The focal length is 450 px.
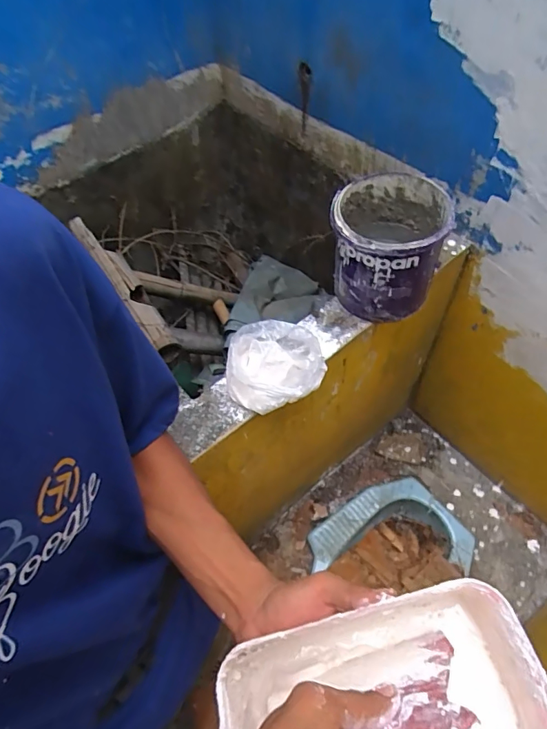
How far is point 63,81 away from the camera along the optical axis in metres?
0.975

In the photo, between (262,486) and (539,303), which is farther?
(262,486)

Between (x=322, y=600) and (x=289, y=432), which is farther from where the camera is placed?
(x=289, y=432)

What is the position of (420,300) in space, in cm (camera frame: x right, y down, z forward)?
(25.9, -11.3, 79.1)

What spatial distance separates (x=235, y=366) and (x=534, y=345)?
641 millimetres

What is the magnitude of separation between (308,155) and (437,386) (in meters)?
0.739

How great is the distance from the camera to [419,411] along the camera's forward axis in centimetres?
147.3

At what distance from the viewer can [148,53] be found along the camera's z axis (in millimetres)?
1053

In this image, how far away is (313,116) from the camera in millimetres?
1060

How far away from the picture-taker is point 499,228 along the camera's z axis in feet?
2.751

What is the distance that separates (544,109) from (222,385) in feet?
2.124

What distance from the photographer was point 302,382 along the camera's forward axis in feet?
2.262

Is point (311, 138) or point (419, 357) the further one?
point (419, 357)

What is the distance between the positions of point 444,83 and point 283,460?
2.543 ft

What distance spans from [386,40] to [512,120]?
0.295 metres

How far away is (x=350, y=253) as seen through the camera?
71.5 cm

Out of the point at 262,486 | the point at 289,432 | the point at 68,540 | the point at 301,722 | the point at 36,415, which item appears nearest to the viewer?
the point at 301,722

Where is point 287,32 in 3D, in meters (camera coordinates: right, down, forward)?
(0.032, -0.743, 1.004)

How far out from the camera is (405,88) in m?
0.840

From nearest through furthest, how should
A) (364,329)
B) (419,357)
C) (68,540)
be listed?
(68,540) → (364,329) → (419,357)

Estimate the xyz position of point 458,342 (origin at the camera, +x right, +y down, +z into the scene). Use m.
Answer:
(0.468, -0.055, 1.136)

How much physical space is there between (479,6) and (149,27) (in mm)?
735

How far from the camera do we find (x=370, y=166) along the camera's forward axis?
99.5 cm
